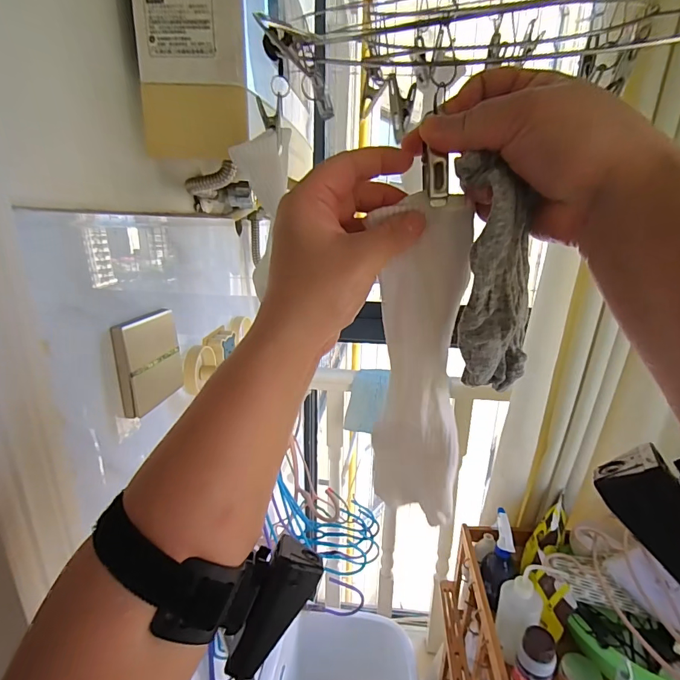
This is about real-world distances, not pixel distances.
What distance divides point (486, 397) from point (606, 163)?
931 millimetres

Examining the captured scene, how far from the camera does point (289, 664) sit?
0.944 meters

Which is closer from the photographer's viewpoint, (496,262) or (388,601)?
(496,262)

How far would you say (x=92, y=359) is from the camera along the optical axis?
0.332 metres

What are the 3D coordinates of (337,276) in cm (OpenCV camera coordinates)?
(-0.1, -3.2, 20.6)

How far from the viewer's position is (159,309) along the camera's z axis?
0.428m

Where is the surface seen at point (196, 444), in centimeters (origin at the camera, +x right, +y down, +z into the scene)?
(-7.1, 5.2, 19.8)

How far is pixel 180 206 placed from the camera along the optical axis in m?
0.508

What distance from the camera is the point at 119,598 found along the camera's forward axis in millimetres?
176

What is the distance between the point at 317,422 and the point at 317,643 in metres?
0.616

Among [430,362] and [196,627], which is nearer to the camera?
[196,627]

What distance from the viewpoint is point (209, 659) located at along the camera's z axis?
1.875 feet

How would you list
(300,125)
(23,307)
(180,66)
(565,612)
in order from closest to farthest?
(23,307) < (180,66) < (300,125) < (565,612)

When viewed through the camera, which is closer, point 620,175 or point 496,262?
point 620,175

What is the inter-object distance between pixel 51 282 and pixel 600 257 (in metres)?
0.347

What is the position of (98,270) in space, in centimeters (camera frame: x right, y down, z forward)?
(-20.2, -5.8, 34.4)

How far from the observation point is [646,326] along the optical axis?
17.5 centimetres

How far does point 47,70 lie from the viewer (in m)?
0.325

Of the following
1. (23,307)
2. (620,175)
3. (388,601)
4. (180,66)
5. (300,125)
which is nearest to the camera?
(620,175)

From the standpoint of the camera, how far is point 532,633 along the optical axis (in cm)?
63.9

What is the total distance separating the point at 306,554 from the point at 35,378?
0.215 meters

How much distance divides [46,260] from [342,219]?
8.41 inches

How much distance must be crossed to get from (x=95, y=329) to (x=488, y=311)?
31.0cm
